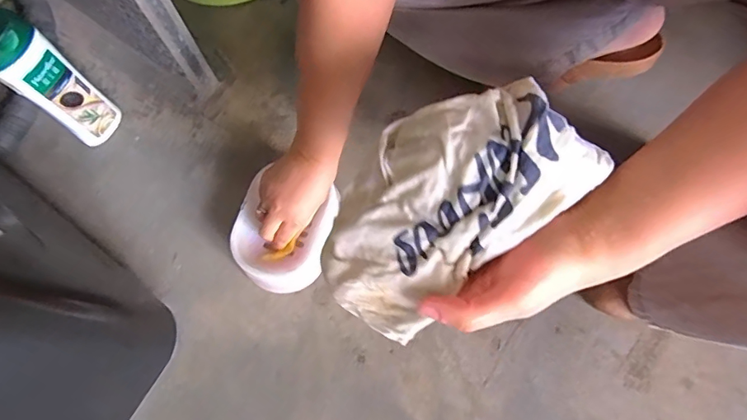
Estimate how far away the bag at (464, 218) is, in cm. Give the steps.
Endpoints: (338, 305), (565, 117)
Physical size: about 18.1 cm
Apparent size = sqrt((565 - 338)^2 + (305 - 117)^2) = 295 px
Focal length: about 470 px
Distance from the camera = focal length * physical size / apparent size = 470 * 18.1 / 295 = 28.8 cm
